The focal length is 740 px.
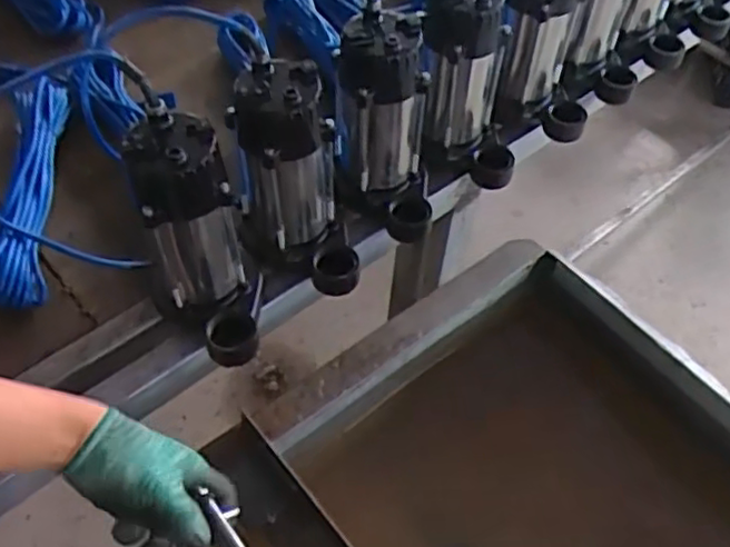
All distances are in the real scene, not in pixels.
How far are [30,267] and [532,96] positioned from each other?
71.1cm

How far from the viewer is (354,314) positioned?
178.1 cm

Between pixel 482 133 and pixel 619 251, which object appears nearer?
pixel 482 133

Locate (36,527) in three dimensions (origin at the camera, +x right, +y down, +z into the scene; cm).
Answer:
(-65.1, 50.3, 145.6)

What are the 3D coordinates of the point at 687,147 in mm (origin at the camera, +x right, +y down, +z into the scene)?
(1002, -393, 2290)

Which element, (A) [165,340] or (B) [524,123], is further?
(B) [524,123]

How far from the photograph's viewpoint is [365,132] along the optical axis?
849 millimetres

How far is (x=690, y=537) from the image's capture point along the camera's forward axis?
0.838 metres

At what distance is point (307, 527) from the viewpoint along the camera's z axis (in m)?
0.720

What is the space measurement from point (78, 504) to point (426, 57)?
1.100m

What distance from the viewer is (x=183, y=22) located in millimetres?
1159

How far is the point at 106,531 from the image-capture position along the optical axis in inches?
56.76

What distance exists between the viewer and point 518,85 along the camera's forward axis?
104.2 cm

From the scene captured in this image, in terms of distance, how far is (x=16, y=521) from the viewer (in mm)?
1459

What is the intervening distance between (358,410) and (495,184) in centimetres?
35.3

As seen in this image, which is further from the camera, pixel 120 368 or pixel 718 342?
pixel 718 342

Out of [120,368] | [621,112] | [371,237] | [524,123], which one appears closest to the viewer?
[120,368]

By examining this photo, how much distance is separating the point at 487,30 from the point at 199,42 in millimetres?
523

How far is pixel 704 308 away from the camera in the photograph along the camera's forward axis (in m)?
1.856

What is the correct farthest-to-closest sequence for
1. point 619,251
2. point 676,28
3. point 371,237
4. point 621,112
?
1. point 621,112
2. point 619,251
3. point 676,28
4. point 371,237

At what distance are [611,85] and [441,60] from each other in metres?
0.340

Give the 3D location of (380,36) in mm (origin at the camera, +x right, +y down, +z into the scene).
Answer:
(16, -260, 804)

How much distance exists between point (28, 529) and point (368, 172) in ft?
3.532
